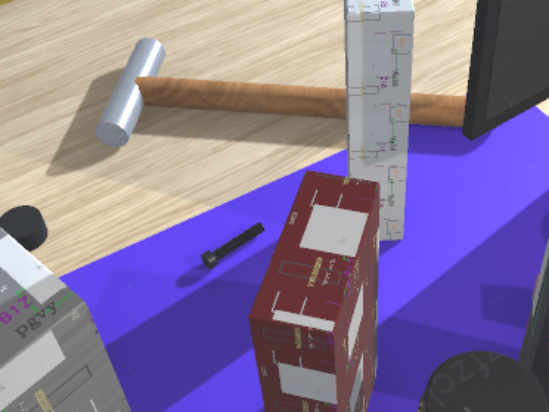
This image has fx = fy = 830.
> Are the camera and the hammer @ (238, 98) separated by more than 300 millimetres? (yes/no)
yes
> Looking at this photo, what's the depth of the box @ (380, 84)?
~486 millimetres
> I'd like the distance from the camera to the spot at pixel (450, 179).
~627 millimetres
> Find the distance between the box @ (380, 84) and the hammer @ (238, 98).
~214 millimetres
